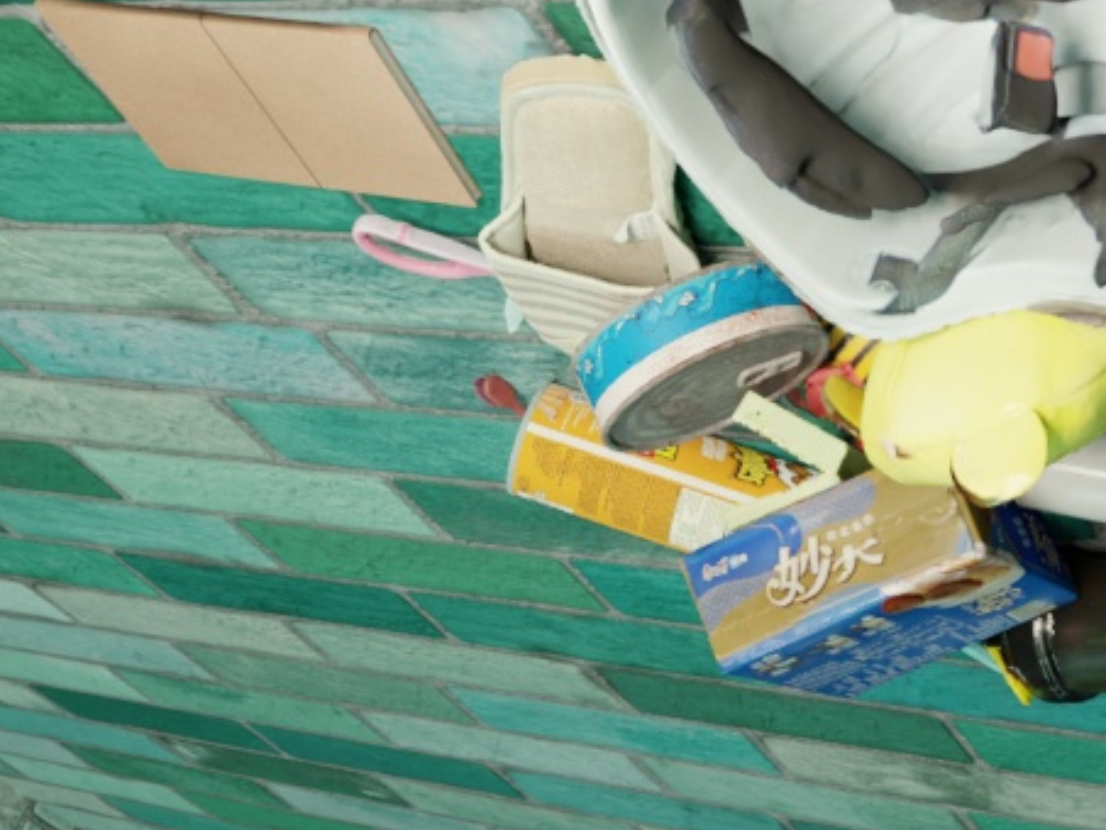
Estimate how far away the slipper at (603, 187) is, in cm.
115.0
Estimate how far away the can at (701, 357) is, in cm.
116.5
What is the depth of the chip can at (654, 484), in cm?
137.8
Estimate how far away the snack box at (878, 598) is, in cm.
122.5
